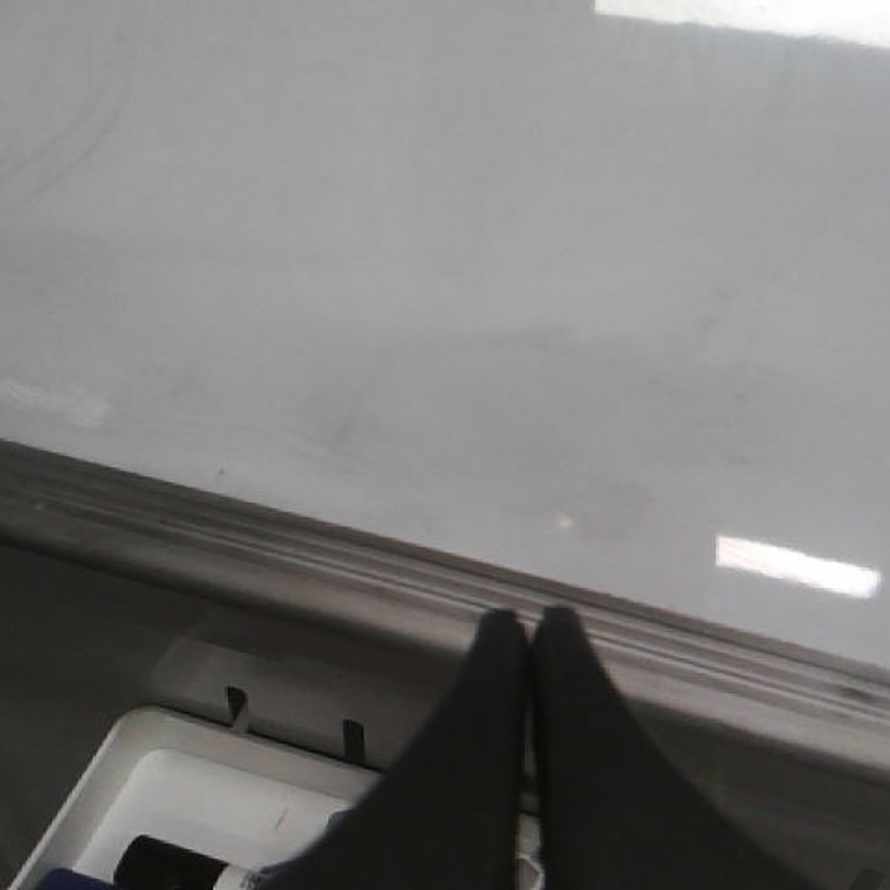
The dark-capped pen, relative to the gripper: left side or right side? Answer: Left.
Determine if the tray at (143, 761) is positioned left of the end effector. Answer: Yes.
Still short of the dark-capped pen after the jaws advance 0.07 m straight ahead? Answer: Yes.
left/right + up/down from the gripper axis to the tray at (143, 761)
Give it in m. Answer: 0.129 m left and 0.140 m down.
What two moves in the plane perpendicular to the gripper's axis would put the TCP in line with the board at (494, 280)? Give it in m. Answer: 0.009 m left and 0.031 m up.
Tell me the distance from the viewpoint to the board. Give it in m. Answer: 0.199 m.
